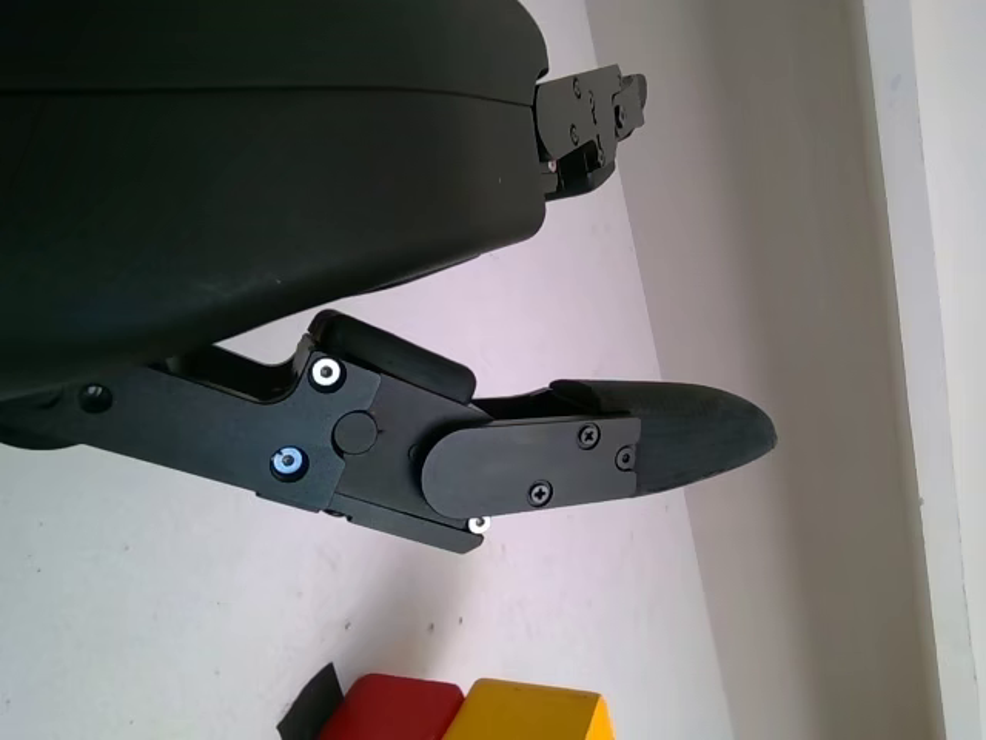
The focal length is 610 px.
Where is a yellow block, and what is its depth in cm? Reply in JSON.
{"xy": [501, 709], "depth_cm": 19.3}
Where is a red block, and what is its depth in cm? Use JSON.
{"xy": [385, 708], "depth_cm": 20.7}
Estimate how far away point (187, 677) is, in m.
0.17
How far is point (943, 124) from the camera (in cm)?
41.6
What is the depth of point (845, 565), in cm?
57.3
